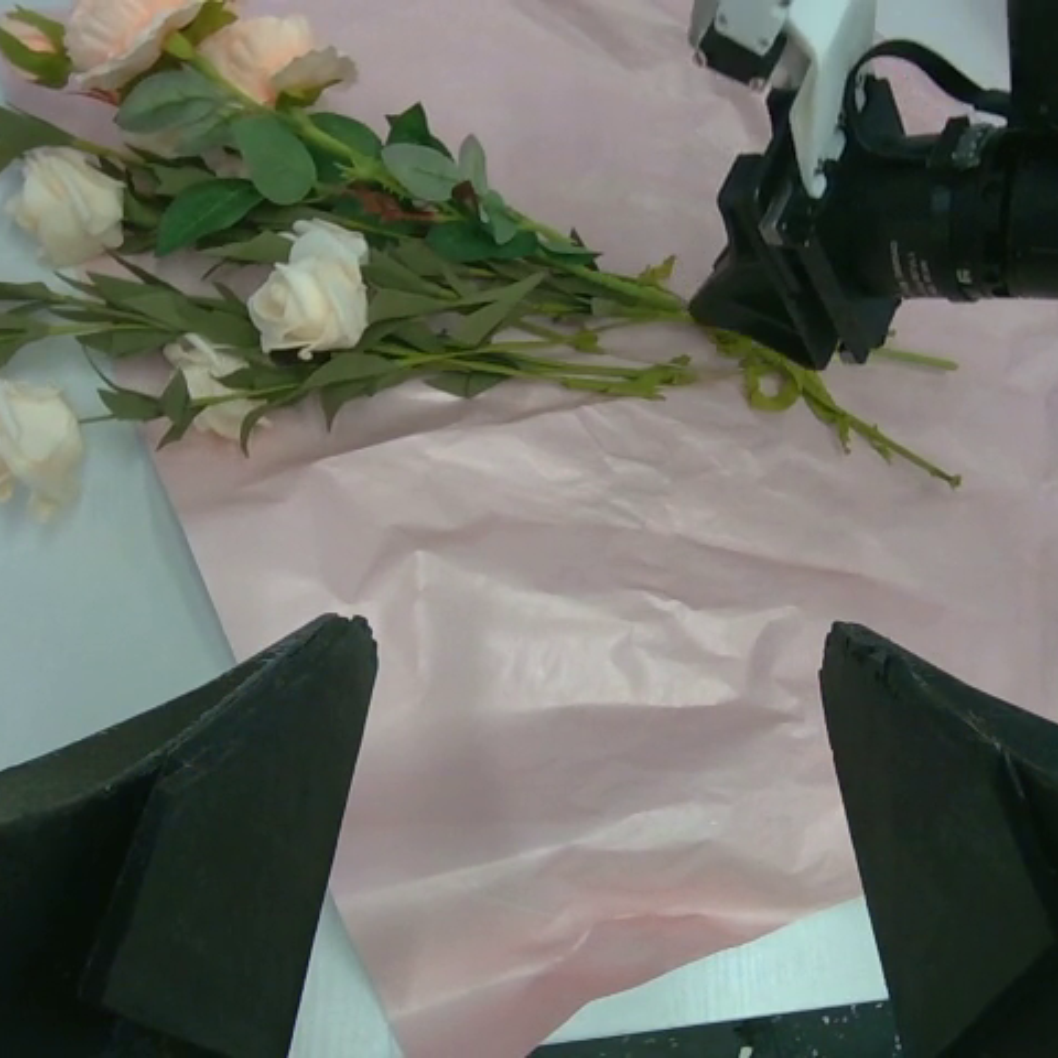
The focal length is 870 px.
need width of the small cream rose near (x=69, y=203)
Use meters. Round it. 0.05 m
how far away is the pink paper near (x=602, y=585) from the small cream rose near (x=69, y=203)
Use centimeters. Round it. 27 cm
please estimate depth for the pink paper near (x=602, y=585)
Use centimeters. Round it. 37 cm
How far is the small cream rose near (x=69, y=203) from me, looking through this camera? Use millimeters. 342 mm
